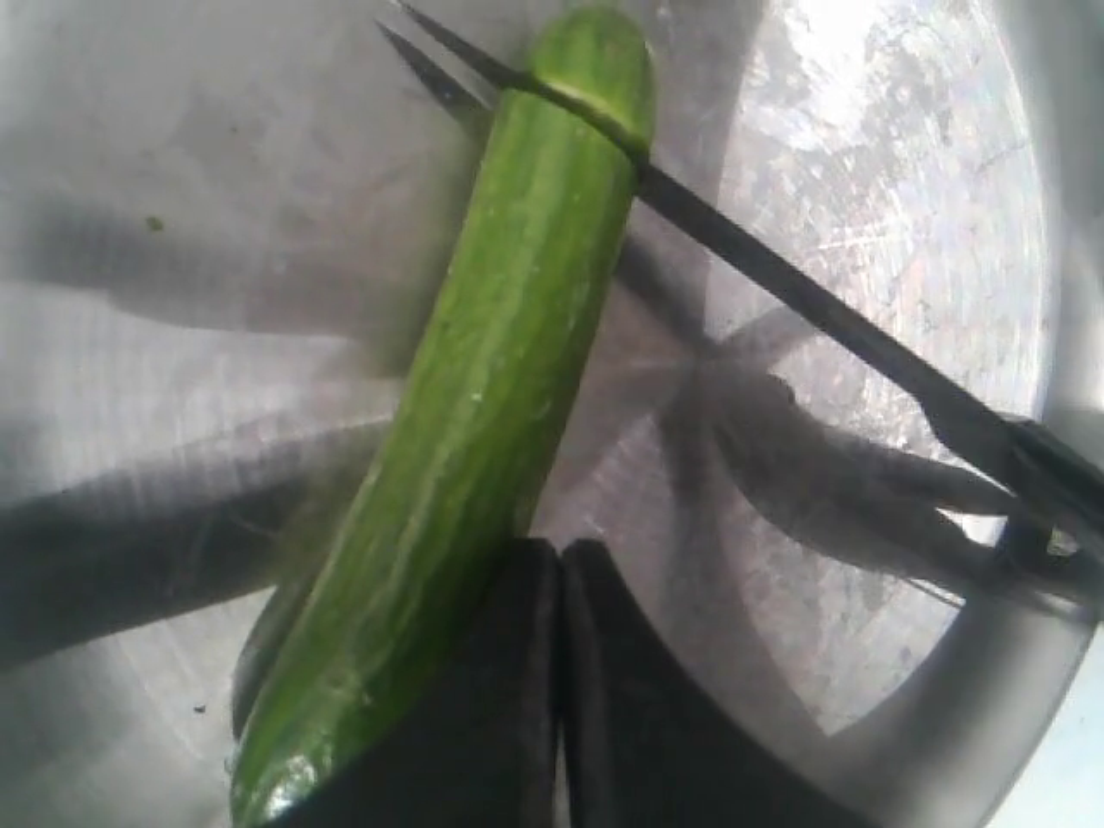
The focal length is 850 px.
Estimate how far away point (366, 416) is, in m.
0.124
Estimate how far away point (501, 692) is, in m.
0.078
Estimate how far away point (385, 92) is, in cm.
12.3
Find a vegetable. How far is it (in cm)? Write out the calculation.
Pixel: (457, 473)
Endpoints: (377, 457), (530, 519)
Size in the image = sqrt((530 - 377)**2 + (519 - 457)**2) = 165 px
Actual size ~ 2.2 cm
Depth = focal length * actual size / size in the image = 850 * 2.2 / 165 = 11.3 cm
